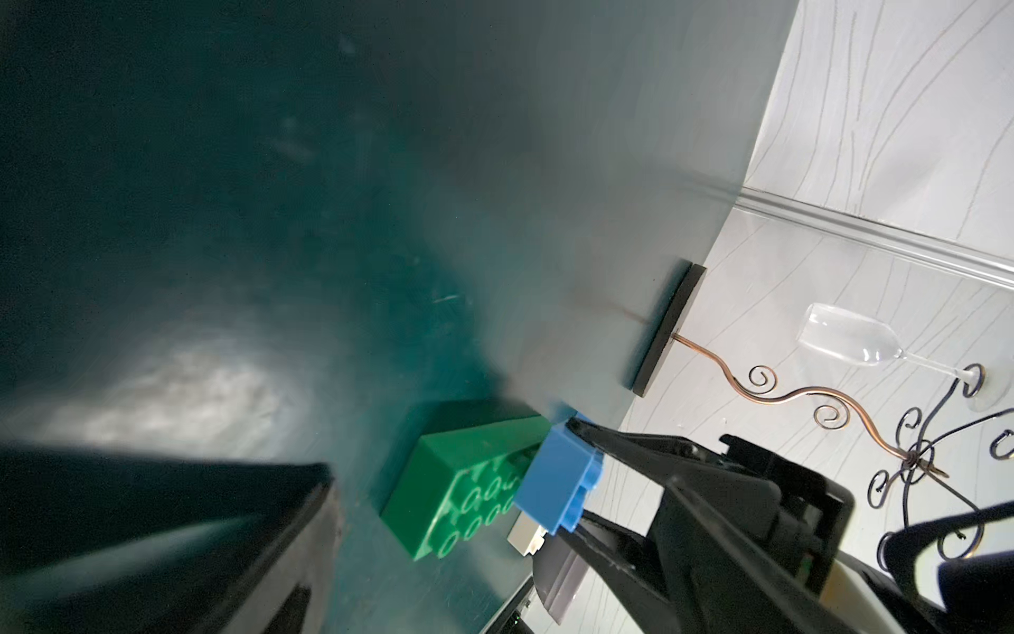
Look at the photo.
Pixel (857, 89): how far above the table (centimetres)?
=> 8.0
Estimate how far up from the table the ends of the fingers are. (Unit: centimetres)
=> 3.9
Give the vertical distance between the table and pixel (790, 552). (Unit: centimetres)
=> 12.2
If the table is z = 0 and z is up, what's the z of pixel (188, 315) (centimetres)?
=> 0.0
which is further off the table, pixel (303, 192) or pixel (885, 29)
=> pixel (885, 29)
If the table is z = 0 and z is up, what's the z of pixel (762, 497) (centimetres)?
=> 10.5
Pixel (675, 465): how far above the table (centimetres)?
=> 7.4
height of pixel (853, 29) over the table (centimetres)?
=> 4.8
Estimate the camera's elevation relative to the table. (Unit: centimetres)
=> 6.2
